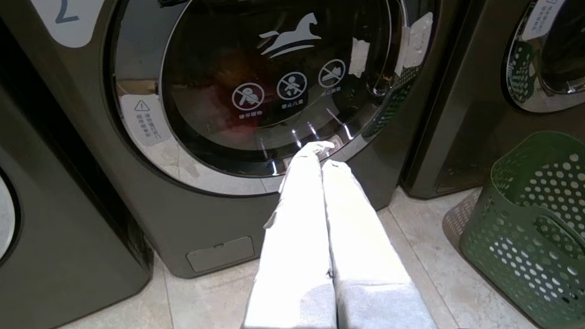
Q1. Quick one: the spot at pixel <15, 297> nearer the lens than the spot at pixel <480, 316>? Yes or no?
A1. yes

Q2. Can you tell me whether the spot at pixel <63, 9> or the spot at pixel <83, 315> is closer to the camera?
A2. the spot at pixel <63, 9>

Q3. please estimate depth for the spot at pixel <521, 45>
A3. 748 mm

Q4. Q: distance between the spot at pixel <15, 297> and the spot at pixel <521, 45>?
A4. 1111 mm

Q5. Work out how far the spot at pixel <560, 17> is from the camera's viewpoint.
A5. 732 mm

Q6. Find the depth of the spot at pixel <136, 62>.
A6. 487 mm

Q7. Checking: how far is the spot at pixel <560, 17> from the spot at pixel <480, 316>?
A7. 689 mm

